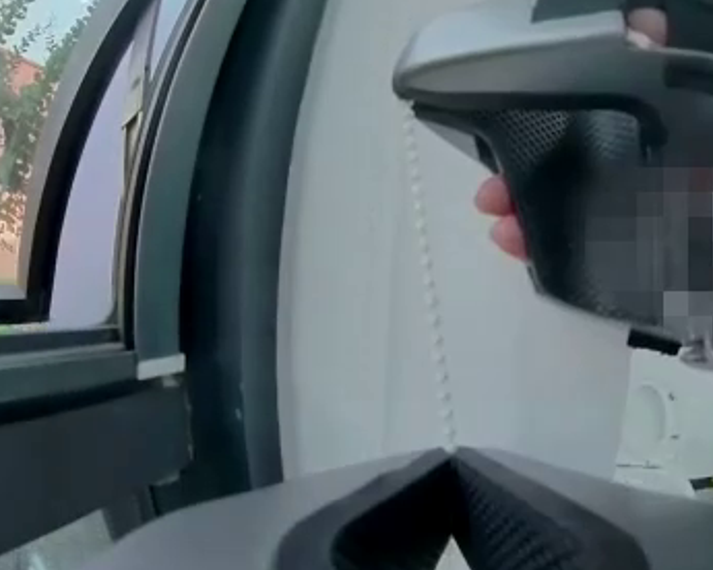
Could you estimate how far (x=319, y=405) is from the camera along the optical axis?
20.8 centimetres

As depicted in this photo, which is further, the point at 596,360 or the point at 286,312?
the point at 286,312

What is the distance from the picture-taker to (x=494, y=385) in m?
0.158

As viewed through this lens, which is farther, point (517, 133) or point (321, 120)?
point (321, 120)

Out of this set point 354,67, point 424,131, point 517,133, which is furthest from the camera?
point 354,67

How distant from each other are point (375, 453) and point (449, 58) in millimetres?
216

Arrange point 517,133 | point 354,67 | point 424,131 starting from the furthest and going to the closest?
1. point 354,67
2. point 424,131
3. point 517,133

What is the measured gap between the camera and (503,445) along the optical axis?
154 millimetres

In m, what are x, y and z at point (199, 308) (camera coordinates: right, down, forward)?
(-0.102, 0.015, 0.203)

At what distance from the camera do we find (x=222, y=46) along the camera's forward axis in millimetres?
191

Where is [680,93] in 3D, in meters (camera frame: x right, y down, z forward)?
(0.095, -0.064, 0.054)

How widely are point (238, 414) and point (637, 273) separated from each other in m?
0.222

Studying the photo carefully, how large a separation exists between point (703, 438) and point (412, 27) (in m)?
2.259

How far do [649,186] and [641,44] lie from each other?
52 millimetres

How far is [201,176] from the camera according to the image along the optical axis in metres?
0.209

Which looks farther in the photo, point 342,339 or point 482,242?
point 342,339

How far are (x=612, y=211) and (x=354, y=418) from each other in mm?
185

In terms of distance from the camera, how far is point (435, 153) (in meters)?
0.181

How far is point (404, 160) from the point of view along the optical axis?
190 millimetres

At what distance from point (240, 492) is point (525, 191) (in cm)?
24.3

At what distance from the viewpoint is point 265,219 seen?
20.7 centimetres

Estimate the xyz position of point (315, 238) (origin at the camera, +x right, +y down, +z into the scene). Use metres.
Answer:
(-0.028, -0.031, 0.214)

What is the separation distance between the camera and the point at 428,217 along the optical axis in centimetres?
18.1
